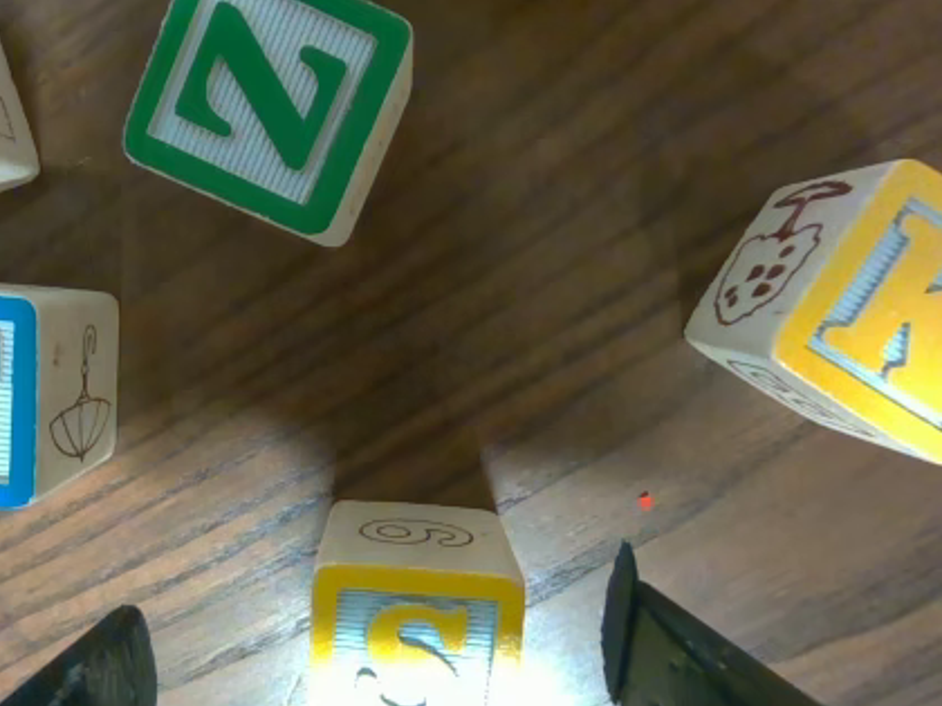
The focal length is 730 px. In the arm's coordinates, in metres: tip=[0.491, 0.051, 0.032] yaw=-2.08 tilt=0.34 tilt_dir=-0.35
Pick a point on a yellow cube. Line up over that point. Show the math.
Yellow cube: at (420, 590)
Spot straight below the gripper: (366, 638)
Gap right in the picture ≈ 0.007 m
Gap up in the picture ≈ 0.007 m
Picture right, in the arm's axes = (cos(yaw), sin(yaw)) = (cos(-2.08), sin(-2.08)) = (-0.487, -0.873)
Picture up, in the arm's axes = (-sin(yaw), cos(yaw)) = (0.873, -0.487)
Move = gap right * picture right + gap up * picture up = 0.007 * (-0.487, -0.873) + 0.007 * (0.873, -0.487) = (0.003, -0.010) m
Goal = tip + move = (0.491, 0.051) + (0.003, -0.010) = (0.494, 0.041) m
Length of the move = sqrt(0.003^2 + (-0.010)^2) = 0.010 m
Lined up to begin with (within 0.02 m)? 0.010 < 0.02, so yes
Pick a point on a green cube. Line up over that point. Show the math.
Green cube: at (274, 88)
Spot straight below the gripper: (366, 638)
Gap right in the picture ≈ -0.012 m
Gap up in the picture ≈ 0.073 m
Picture right, in the arm's axes = (cos(yaw), sin(yaw)) = (cos(-2.08), sin(-2.08)) = (-0.487, -0.873)
Picture up, in the arm's axes = (-sin(yaw), cos(yaw)) = (0.873, -0.487)
Move = gap right * picture right + gap up * picture up = -0.012 * (-0.487, -0.873) + 0.073 * (0.873, -0.487) = (0.070, -0.025) m
Goal = tip + move = (0.491, 0.051) + (0.070, -0.025) = (0.561, 0.026) m
Length of the move = sqrt(0.070^2 + (-0.025)^2) = 0.074 m
Lined up to begin with (within 0.02 m)? 0.074 >= 0.02, so no
